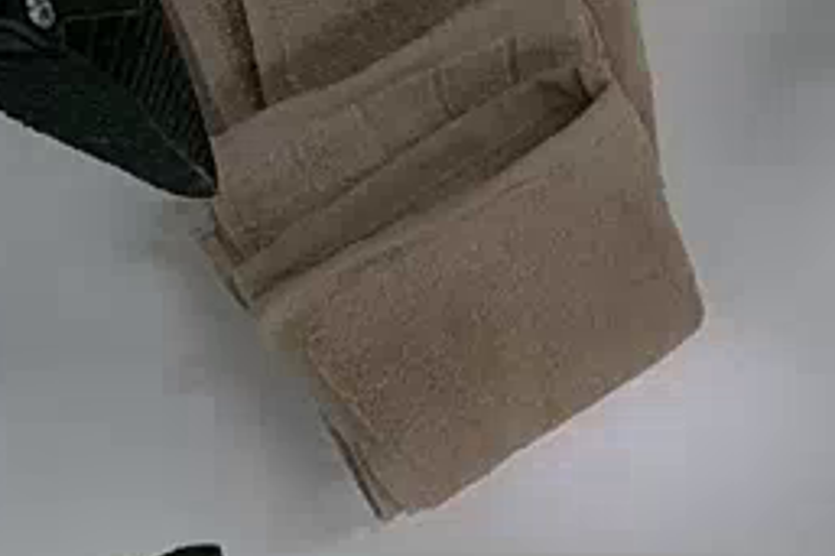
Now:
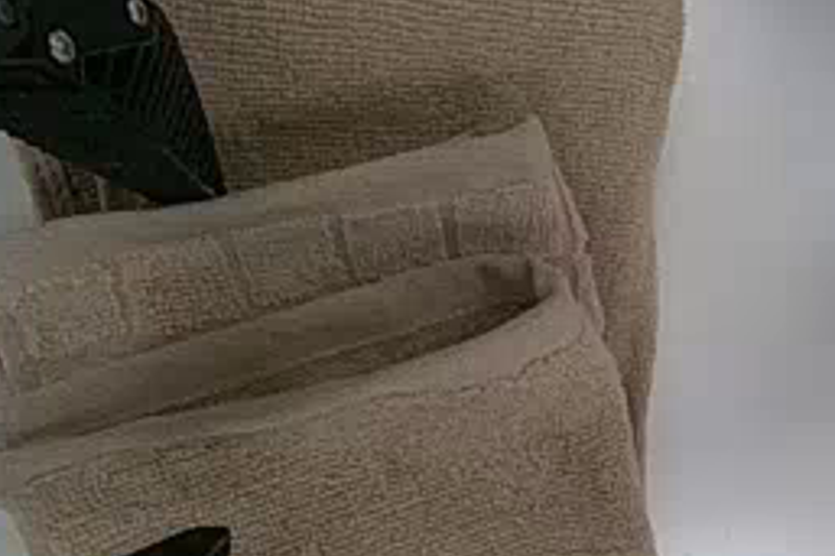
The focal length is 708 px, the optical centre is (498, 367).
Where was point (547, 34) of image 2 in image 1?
out of view
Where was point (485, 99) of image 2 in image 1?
out of view
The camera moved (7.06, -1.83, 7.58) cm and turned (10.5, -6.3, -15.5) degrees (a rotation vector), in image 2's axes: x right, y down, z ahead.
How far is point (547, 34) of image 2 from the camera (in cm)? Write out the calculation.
In image 1: out of view, so can't triangulate
Depth ≈ 21.5 cm
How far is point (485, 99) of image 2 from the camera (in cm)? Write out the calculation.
In image 1: out of view, so can't triangulate
Depth ≈ 22.3 cm
